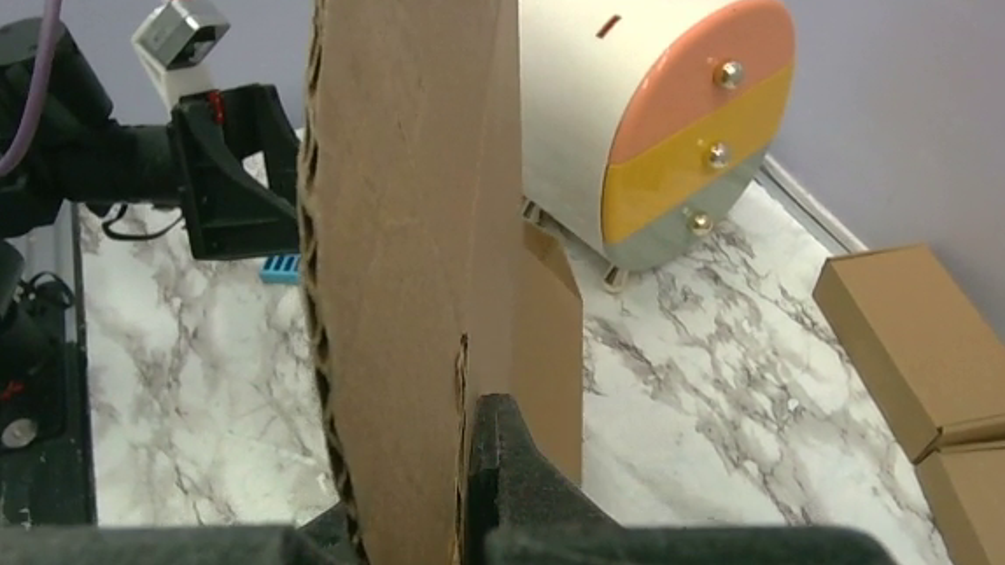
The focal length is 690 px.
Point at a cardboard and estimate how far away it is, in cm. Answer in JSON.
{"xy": [942, 376], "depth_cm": 52.6}
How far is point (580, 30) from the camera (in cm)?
52.3
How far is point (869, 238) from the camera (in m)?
0.683
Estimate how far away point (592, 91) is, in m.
0.509
